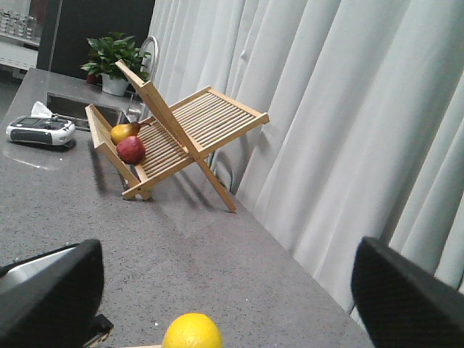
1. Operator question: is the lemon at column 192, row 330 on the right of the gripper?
no
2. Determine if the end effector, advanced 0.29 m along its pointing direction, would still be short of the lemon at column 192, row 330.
no
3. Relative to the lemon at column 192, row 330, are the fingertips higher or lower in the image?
higher
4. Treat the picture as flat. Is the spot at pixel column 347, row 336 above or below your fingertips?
below
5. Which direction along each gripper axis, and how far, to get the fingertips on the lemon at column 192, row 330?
0.042 m to the left, then 0.223 m down, then 0.193 m forward
